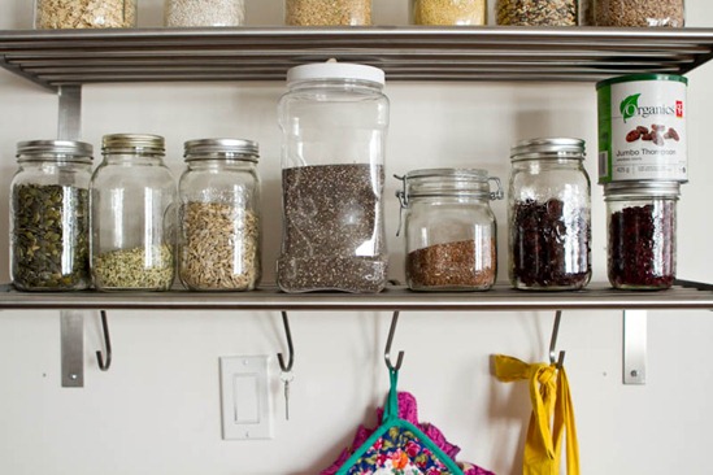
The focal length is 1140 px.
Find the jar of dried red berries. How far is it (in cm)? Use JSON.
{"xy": [550, 216], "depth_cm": 127.9}
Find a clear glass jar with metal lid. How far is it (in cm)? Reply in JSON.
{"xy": [133, 216], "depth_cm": 131.6}
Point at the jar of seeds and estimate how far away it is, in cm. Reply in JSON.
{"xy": [334, 179], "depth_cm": 127.4}
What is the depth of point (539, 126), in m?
1.436
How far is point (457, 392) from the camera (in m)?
1.444
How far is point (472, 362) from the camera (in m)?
1.442
